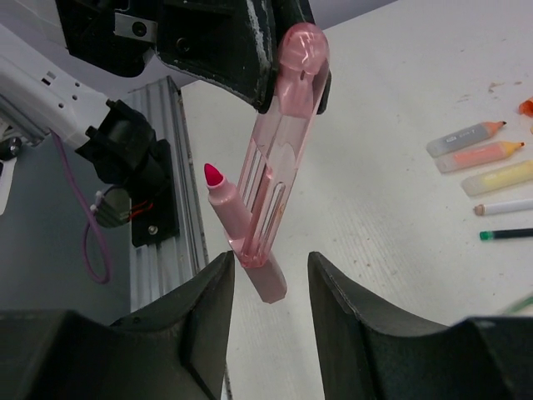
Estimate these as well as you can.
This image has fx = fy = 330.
side offset the cap at 283,142 - right 5 mm
